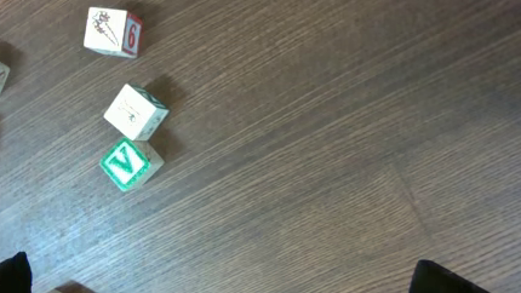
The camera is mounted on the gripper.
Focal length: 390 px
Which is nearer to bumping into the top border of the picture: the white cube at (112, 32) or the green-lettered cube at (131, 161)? the white cube
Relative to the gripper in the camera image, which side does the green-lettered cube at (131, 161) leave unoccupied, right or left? right
